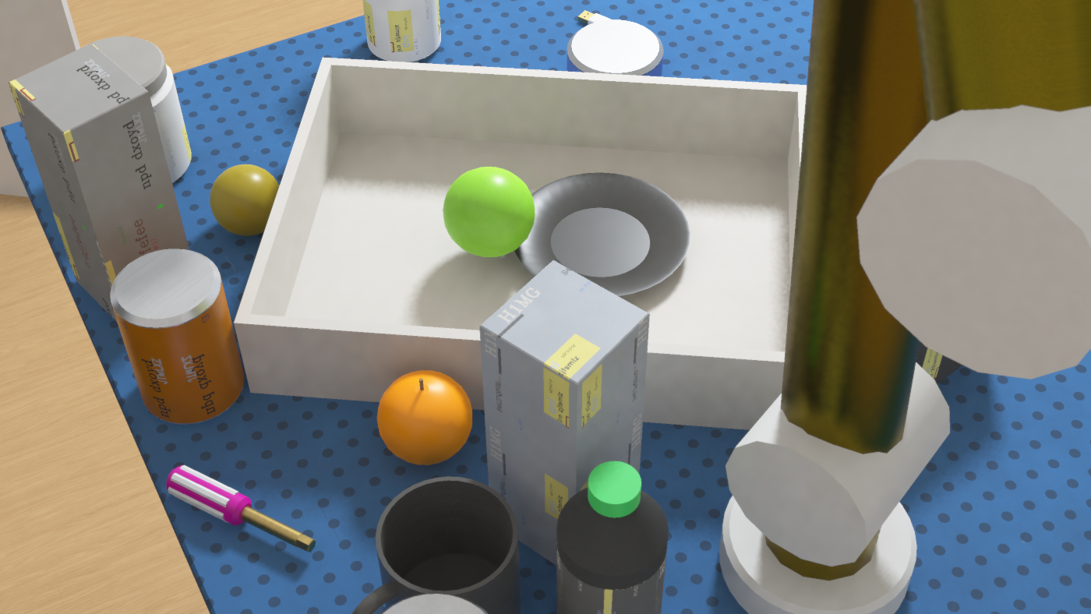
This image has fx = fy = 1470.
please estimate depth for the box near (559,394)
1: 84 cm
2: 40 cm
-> 1
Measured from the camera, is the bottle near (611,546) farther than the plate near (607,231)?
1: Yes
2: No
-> 2
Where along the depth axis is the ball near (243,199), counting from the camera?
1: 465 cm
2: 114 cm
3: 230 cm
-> 2
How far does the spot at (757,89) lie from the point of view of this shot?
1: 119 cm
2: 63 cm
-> 1
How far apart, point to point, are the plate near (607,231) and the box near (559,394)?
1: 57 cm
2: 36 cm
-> 2
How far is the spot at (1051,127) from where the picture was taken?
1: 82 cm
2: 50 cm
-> 2
